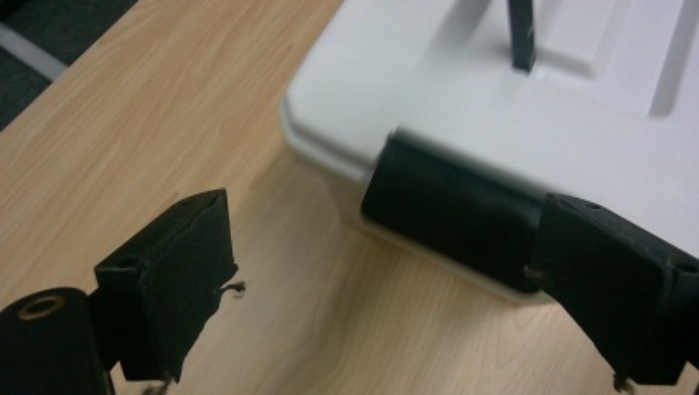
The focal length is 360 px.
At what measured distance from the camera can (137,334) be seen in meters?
0.07

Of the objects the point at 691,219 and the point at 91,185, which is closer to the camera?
the point at 691,219

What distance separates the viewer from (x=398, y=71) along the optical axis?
0.15 meters

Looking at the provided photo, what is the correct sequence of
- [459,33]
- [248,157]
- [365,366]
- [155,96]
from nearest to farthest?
[459,33] < [365,366] < [248,157] < [155,96]

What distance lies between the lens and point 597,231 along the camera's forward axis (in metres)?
0.07

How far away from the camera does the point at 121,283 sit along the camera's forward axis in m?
0.06

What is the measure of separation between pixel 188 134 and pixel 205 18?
0.14 meters

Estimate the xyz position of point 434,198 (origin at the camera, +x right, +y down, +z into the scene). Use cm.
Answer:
(2.9, 0.0, 12.4)

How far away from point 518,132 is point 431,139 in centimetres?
3.3

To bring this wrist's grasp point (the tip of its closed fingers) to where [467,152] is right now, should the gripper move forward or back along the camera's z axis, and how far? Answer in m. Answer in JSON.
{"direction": "forward", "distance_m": 0.019}

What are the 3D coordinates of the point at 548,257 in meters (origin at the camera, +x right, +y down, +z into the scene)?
(0.050, 0.015, 0.090)

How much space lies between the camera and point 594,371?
0.23m

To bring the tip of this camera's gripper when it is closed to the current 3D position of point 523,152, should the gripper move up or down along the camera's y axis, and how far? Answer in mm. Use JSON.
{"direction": "up", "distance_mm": 24}

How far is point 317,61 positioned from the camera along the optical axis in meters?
0.15

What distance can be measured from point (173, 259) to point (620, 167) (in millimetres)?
144

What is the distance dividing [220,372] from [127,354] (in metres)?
0.21

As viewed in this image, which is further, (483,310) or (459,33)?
(483,310)

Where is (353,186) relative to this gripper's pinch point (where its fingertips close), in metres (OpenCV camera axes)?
(-0.008, -0.012, 0.039)

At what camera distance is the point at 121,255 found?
0.07 metres

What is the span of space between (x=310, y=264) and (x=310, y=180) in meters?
0.07

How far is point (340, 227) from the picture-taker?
11.00 inches

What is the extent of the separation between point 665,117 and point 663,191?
1.25 inches

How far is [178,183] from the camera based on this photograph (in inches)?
12.09

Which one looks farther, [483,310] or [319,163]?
[483,310]

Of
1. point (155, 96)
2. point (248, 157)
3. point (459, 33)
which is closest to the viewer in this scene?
point (459, 33)

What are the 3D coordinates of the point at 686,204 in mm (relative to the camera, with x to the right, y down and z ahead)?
(113, 2, 119)

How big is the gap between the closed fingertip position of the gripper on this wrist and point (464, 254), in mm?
34
